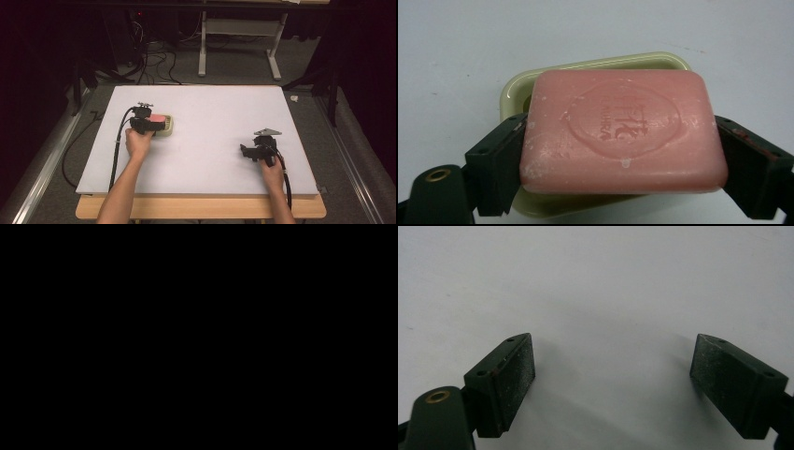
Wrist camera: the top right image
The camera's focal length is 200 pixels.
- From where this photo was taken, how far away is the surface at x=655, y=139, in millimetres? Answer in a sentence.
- In camera coordinates, the surface at x=655, y=139 has a depth of 73 mm.
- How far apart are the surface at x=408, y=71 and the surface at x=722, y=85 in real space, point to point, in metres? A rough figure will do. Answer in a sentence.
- distance from the surface at x=408, y=71 to the surface at x=722, y=85 is roughly 0.25 m
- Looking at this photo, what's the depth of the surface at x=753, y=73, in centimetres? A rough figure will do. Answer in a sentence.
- The z-distance from the camera to the surface at x=753, y=73 is 17 cm.
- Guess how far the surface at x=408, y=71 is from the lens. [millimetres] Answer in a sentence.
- In camera coordinates, the surface at x=408, y=71 has a depth of 156 mm.
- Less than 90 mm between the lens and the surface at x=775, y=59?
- No
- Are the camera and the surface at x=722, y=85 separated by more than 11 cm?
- Yes
